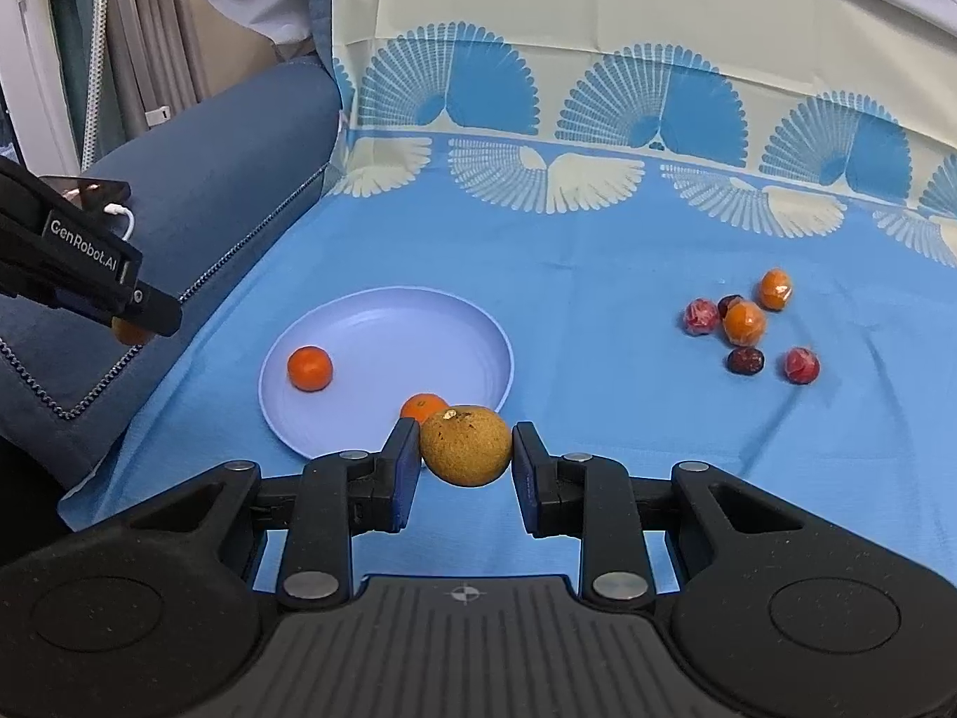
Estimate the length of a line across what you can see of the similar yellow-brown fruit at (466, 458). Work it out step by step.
Actual span ~ 2.2 cm
Opposite edges: (466, 406), (466, 487)
Span in pixels = 487 - 406 = 81 px
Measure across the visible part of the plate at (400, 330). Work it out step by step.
Actual span ~ 20.1 cm
Opposite edges: (260, 405), (499, 327)
Span in pixels = sqrt((499 - 260)**2 + (405 - 327)**2) = 251 px
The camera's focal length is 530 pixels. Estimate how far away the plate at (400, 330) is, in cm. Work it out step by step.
Distance = focal length * actual span / span in pixels = 530 * 20.1 / 251 = 42.4 cm
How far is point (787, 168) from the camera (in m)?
0.644
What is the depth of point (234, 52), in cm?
97.5
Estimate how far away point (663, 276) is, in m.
0.509
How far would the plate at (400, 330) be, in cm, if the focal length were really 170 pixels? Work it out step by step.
Distance = focal length * actual span / span in pixels = 170 * 20.1 / 251 = 13.6 cm
